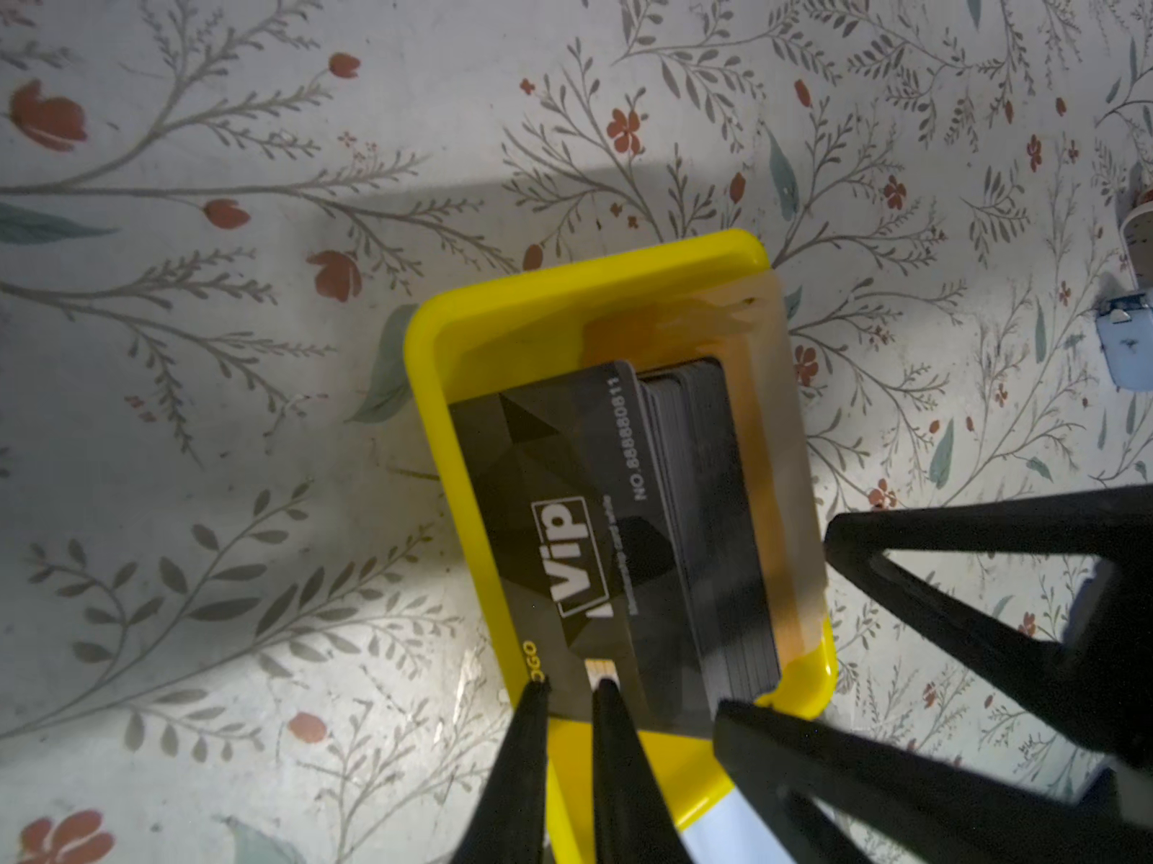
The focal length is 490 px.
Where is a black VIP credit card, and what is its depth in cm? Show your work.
Location: (603, 457)
Opposite edges: (581, 370), (674, 733)
Size in pixels = sqrt((674 - 581)^2 + (733 - 370)^2) = 375 px
Physical size ≈ 8.8 cm
Depth = focal length * physical size / size in pixels = 490 * 8.8 / 375 = 11.5 cm
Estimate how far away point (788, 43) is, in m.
0.180
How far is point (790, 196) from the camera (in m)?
0.184
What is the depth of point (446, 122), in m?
0.128
